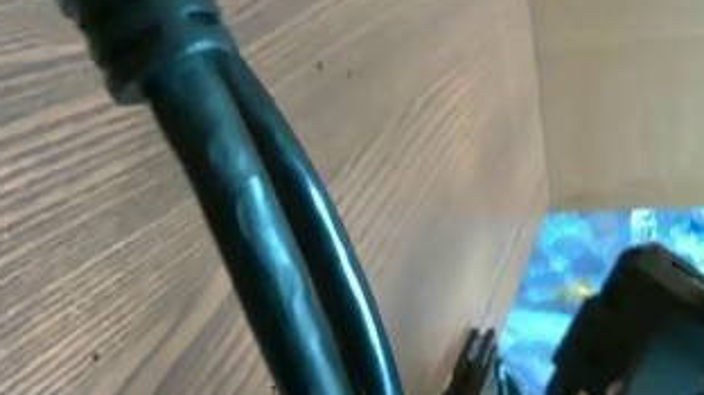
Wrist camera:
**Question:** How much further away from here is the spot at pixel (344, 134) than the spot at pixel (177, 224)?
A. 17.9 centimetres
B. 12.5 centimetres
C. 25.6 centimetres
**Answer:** B

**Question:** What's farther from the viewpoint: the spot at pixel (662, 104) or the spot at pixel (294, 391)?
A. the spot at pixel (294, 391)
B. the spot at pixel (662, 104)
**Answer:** B

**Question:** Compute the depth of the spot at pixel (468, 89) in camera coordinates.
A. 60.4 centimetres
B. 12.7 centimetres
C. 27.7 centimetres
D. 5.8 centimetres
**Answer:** A

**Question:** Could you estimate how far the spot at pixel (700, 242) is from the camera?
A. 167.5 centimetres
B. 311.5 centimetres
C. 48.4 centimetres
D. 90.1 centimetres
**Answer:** D

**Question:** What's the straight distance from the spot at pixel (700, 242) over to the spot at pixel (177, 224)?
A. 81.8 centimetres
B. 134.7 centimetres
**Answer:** A

